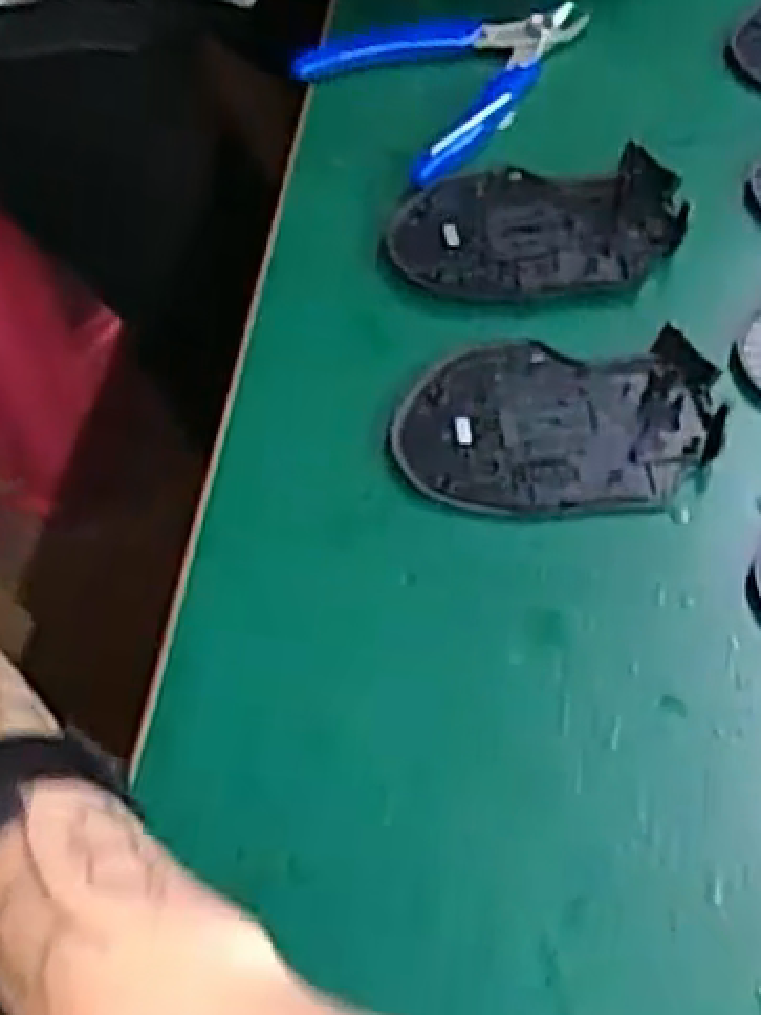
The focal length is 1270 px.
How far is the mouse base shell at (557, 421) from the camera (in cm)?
45.5
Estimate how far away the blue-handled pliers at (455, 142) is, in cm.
55.0
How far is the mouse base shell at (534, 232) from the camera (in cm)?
50.3
